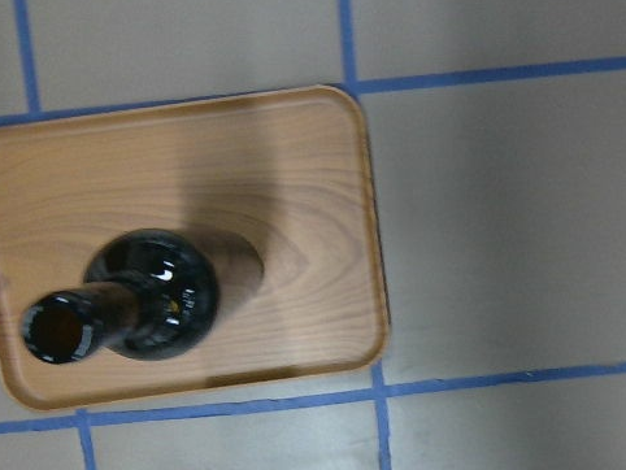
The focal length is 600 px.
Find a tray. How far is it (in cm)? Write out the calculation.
Position in the image: (270, 166)
Edge pixels: (158, 108), (196, 390)
Size in the image = sqrt((196 - 158)**2 + (390 - 108)**2) = 285 px
Physical size ~ 22.1 cm
Distance from the camera = focal length * physical size / size in the image = 600 * 22.1 / 285 = 46.5 cm
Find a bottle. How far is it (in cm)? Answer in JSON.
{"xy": [146, 303], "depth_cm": 28.3}
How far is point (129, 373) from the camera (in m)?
0.484
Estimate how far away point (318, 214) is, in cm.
46.8
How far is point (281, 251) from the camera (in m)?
0.472
